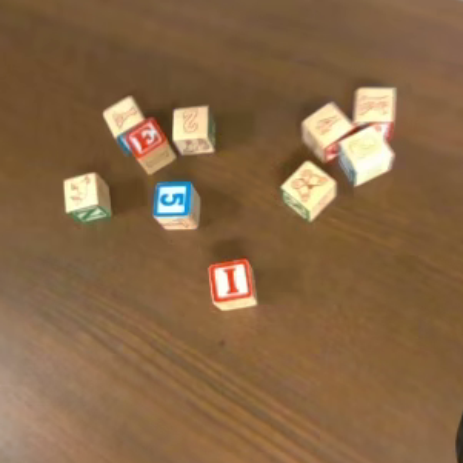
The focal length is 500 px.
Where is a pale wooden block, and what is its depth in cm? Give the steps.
Location: (308, 189)
Edges: (292, 209), (325, 172)
Apparent size = sqrt((325 - 292)^2 + (209 - 172)^2) = 50 px
Physical size: about 3.7 cm
Distance from the camera = focal length * physical size / apparent size = 500 * 3.7 / 50 = 37.0 cm
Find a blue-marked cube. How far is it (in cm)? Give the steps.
Location: (176, 196)
Edges: (154, 205), (200, 205)
Apparent size = 200 - 154 = 46 px
Physical size: about 3.7 cm
Distance from the camera = focal length * physical size / apparent size = 500 * 3.7 / 46 = 40.2 cm
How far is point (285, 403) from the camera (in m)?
0.363
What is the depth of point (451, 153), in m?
0.397
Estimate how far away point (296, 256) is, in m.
0.397
